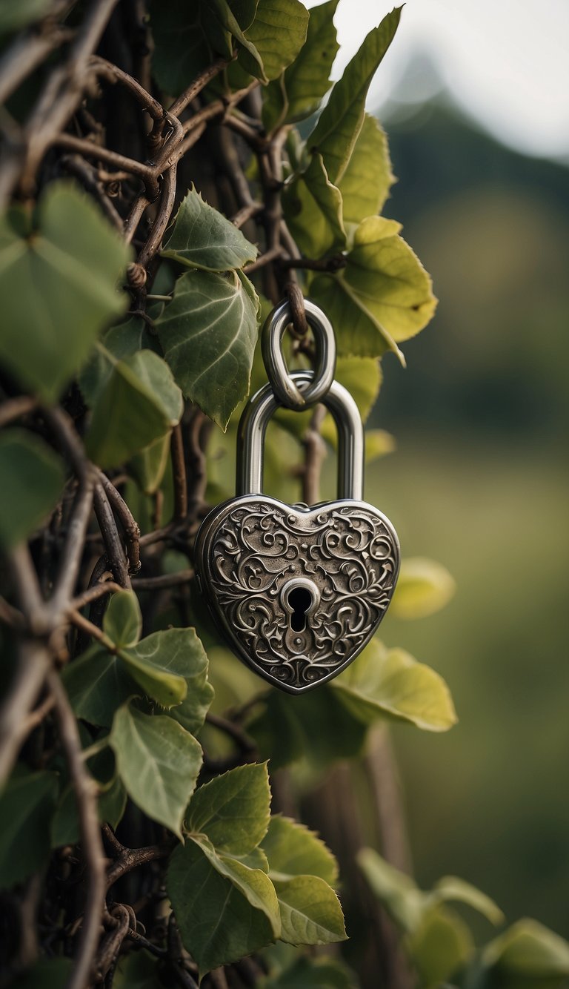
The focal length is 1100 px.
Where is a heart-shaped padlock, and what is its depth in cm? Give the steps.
Position in the image: (298, 556)
Opposite edges: (295, 692), (307, 304)
Apparent size = √((307 - 295)² + (692 - 304)²) = 388 px
True size ≈ 9.6 cm
Distance from the camera = focal length · true size / apparent size = 1100 · 9.6 / 388 = 27.2 cm
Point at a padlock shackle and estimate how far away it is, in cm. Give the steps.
Position in the image: (259, 428)
Opposite edges: (237, 438), (363, 438)
Apparent size = 363 - 237 = 126 px
True size ≈ 3.2 cm
Distance from the camera = focal length · true size / apparent size = 1100 · 3.2 / 126 = 27.9 cm
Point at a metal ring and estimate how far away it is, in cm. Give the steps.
Position in the image: (280, 364)
Opposite edges: (287, 299), (302, 408)
Apparent size = √((302 - 287)² + (408 - 299)²) = 110 px
True size ≈ 2.7 cm
Distance from the camera = focal length · true size / apparent size = 1100 · 2.7 / 110 = 27.0 cm
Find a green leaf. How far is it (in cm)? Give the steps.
Position in the image: (351, 100)
Opposite edges: (329, 177), (394, 9)
Apparent size = √((394 - 329)² + (177 - 9)²) = 180 px
True size ≈ 4.2 cm
Distance from the camera = focal length · true size / apparent size = 1100 · 4.2 / 180 = 25.7 cm
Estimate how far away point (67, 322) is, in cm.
17.6
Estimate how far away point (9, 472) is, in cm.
18.2
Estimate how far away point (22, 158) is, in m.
0.179
